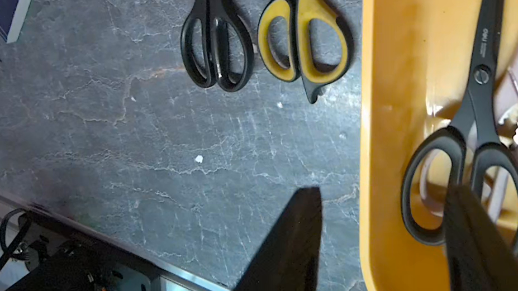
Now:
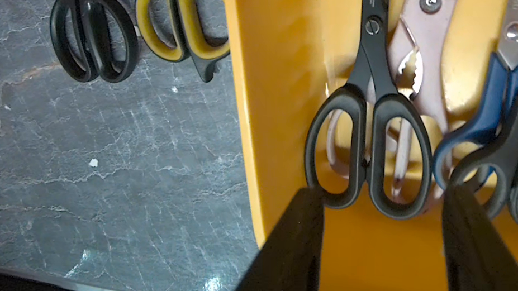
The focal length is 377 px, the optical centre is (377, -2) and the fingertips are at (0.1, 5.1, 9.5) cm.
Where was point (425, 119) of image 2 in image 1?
out of view
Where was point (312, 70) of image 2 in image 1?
[414, 106]
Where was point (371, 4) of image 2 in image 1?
[482, 54]
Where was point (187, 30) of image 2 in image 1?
[301, 54]
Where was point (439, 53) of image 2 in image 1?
out of view
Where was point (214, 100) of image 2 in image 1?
[314, 120]
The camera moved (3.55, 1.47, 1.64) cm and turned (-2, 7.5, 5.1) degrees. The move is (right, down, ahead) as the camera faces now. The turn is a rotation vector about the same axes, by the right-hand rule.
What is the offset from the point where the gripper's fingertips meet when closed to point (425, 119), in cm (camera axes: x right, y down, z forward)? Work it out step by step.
Same point in image 1: out of view, so can't triangulate
Depth by eye ≈ 21.9 cm
Right of the camera ≈ 2.8 cm
Down from the camera ≈ 6.6 cm
From the fingertips = (right, down, depth) − fingertips = (2.8, 6.6, 21.9) − (0.1, 5.1, 9.5) = (2.7, 1.5, 12.4) cm
Would closing now pinch that exact spot? no
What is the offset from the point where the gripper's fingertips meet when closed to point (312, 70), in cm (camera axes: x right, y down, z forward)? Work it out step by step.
Same point in image 1: (414, 106)
Lens distortion: small
Corrected for the turn = (414, 106) rotated by (2, -7.5, -5.1) degrees = (373, 90)
Shift in x = 373 − 312 = 61 px
Pixels from centre = 373 − 377 = -4 px
Depth = (focal length × move right − pixels from centre × move ahead) / shift = (377 × 3.55 − (-4) × 1.64) / 61 = (1338.35 − (-6.56)) / 61 = 1344.91 / 61 = 22.0 cm
Right of the camera ≈ -3.8 cm
Down from the camera ≈ 3.9 cm
From the fingertips = (right, down, depth) − fingertips = (-3.8, 3.9, 22.0) − (0.1, 5.1, 9.5) = (-3.9, -1.2, 12.5) cm
Would closing now pinch that exact spot? no
